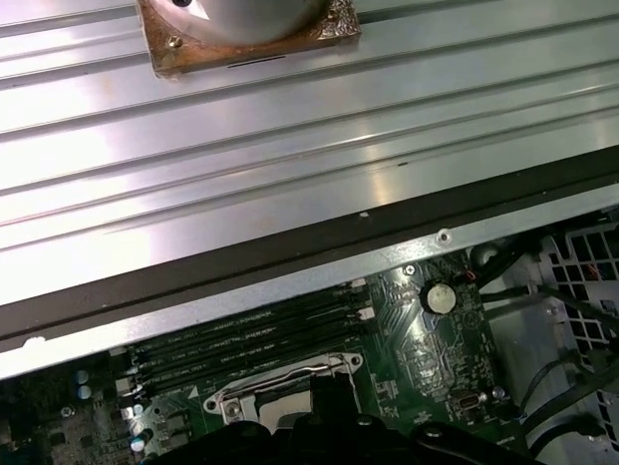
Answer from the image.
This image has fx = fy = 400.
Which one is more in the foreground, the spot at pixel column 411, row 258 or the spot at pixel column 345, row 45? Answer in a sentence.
In the comparison between the spot at pixel column 411, row 258 and the spot at pixel column 345, row 45, the closer to the camera is the spot at pixel column 411, row 258.
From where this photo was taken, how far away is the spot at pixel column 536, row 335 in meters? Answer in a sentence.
The distance between the lens and the spot at pixel column 536, row 335 is 0.286 m.
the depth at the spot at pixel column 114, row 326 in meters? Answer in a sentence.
The depth of the spot at pixel column 114, row 326 is 0.103 m.
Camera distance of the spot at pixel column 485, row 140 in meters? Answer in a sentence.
From where the picture was taken, the spot at pixel column 485, row 140 is about 0.316 m away.
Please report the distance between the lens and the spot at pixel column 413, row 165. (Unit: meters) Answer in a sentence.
Relative to the camera, the spot at pixel column 413, row 165 sits at a depth of 0.306 m.
